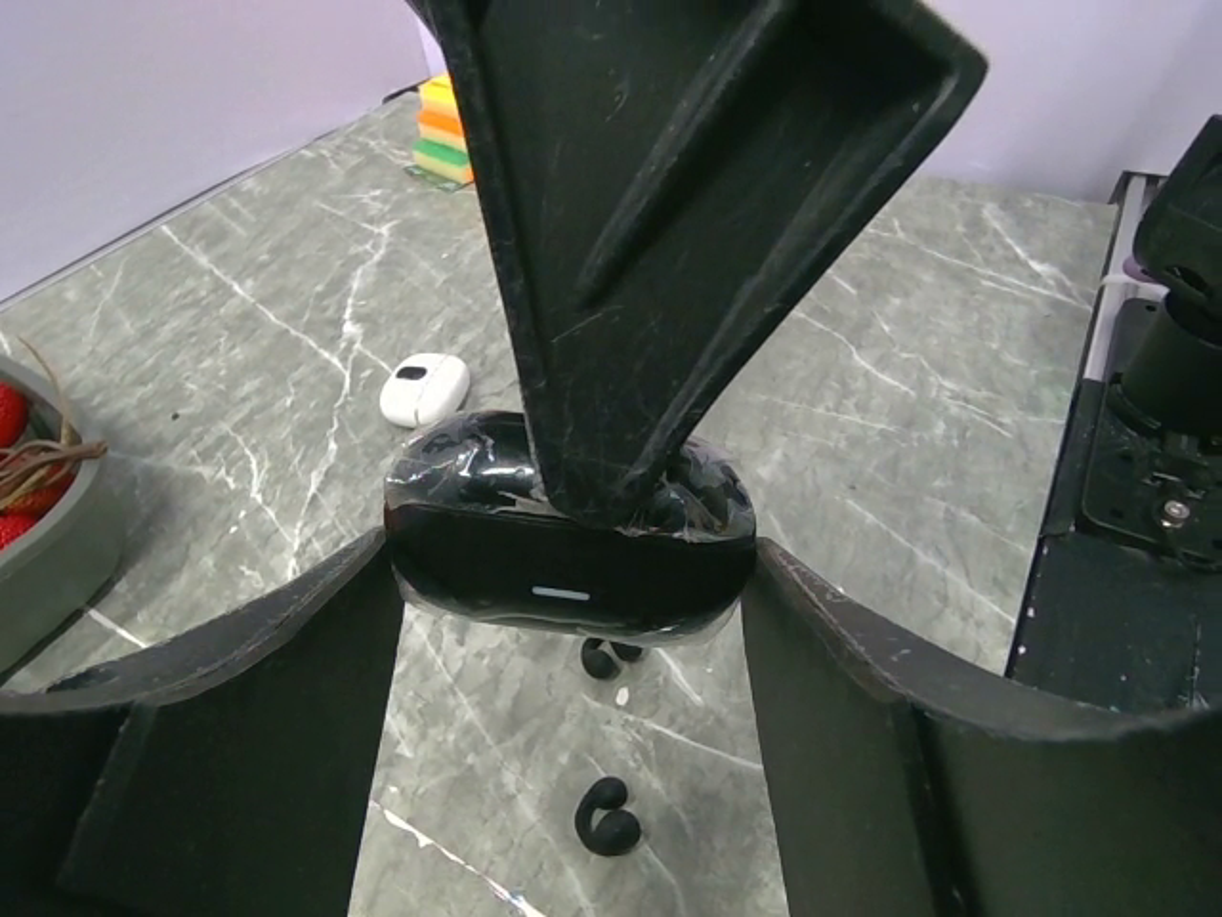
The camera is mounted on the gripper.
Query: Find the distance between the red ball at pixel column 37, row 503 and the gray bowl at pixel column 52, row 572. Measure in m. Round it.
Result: 0.04
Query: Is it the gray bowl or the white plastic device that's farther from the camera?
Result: white plastic device
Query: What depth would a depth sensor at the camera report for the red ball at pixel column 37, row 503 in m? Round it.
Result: 0.34
